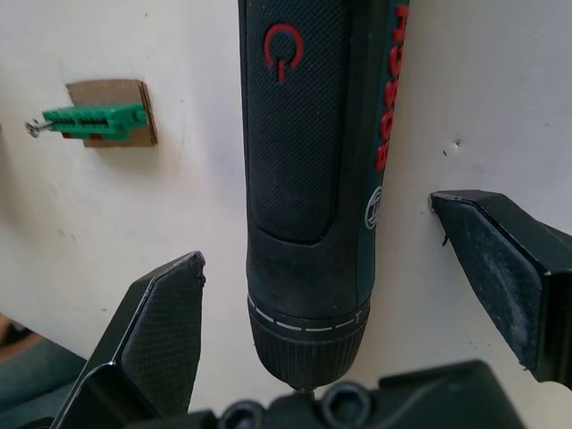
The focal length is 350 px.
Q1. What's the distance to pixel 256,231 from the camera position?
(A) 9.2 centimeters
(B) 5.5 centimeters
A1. A

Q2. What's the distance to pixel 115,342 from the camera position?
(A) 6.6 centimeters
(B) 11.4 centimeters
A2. A

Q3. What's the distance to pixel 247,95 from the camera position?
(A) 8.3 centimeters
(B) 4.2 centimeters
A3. A

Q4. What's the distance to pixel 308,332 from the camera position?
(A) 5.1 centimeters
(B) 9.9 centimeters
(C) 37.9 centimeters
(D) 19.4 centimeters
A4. B

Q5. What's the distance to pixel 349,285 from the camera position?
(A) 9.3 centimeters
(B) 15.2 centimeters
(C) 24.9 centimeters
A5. A

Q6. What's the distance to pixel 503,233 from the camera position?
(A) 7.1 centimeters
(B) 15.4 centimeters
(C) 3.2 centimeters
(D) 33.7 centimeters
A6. A

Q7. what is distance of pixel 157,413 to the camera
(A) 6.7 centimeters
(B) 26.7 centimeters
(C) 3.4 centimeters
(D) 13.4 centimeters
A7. A

